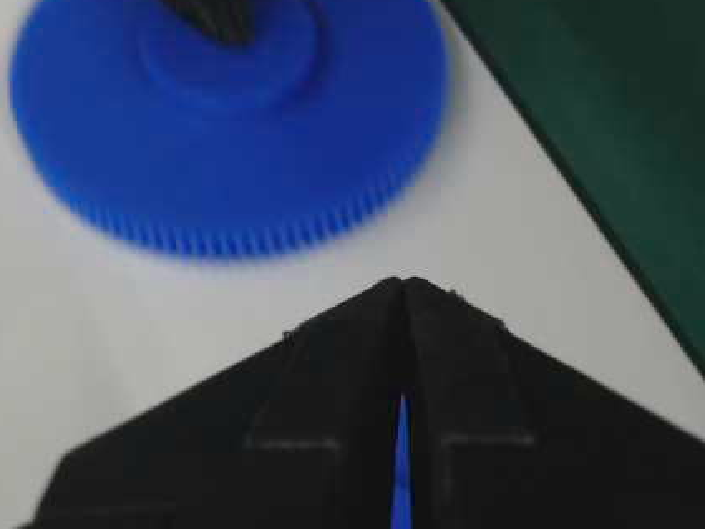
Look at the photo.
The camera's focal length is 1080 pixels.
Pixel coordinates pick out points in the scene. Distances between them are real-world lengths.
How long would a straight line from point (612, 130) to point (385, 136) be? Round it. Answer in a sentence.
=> The direct distance between point (612, 130) and point (385, 136) works out to 3 in.
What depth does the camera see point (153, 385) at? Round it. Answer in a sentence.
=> Relative to the camera, point (153, 385) sits at a depth of 14 in.
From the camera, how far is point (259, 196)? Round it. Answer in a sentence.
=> In camera coordinates, point (259, 196) has a depth of 15 in.
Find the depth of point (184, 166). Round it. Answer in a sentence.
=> From where the picture was taken, point (184, 166) is about 15 in away.
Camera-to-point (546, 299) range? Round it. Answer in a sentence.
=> Relative to the camera, point (546, 299) sits at a depth of 14 in.
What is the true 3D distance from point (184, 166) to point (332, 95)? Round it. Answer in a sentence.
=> Point (184, 166) and point (332, 95) are 2 in apart.
